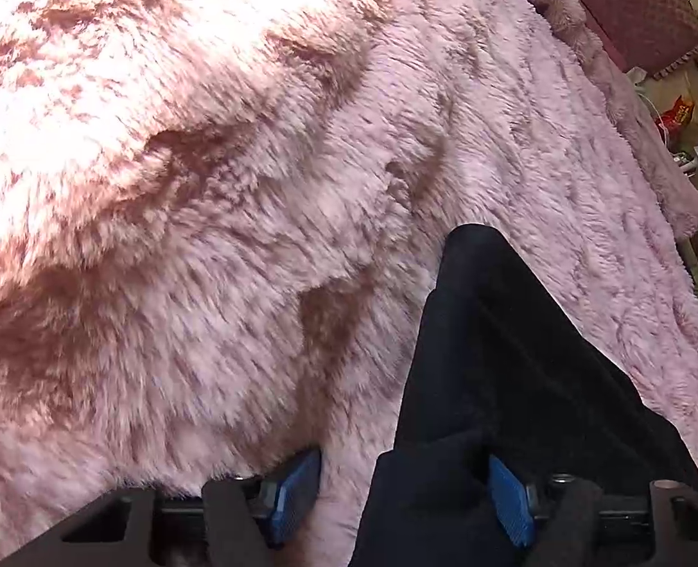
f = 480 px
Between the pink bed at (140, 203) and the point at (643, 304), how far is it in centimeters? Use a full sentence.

Going straight from the point at (643, 304) to the pink bed at (140, 203) covers 42.4 centimetres.

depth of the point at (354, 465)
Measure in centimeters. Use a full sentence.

The distance between the lens and the point at (354, 465) is 12.9 centimetres.

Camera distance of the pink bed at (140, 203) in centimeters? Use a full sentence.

By my estimate, the pink bed at (140, 203) is 11.2 centimetres from the camera.

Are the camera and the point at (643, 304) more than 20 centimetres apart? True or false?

True

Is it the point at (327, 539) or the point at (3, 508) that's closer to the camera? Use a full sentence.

Looking at the point at (327, 539) and the point at (3, 508), what sits nearer the lens is the point at (3, 508).

